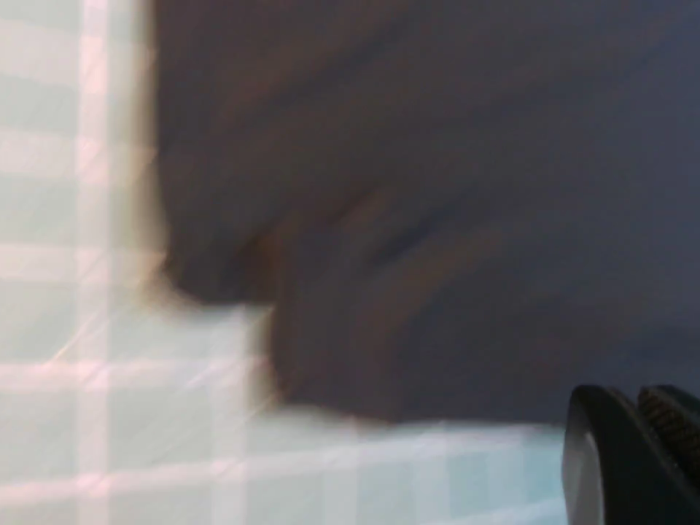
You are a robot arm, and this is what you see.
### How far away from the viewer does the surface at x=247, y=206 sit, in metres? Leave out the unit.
0.267

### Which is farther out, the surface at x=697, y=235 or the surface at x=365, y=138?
surface at x=697, y=235

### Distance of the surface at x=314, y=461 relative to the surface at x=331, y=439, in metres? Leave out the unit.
0.011

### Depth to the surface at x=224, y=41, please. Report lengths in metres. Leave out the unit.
0.273

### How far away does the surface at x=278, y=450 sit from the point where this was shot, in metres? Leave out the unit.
0.263

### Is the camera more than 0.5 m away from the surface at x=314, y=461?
no

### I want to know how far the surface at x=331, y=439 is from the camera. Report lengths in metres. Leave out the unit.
0.275

